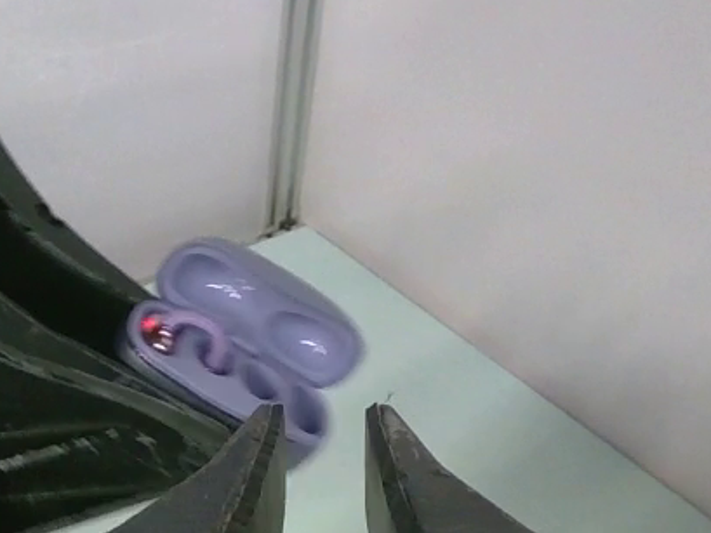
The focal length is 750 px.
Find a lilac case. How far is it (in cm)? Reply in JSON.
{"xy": [292, 335], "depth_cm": 20.4}
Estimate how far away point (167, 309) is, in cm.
19.5
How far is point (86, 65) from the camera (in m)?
0.688
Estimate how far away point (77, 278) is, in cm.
20.2
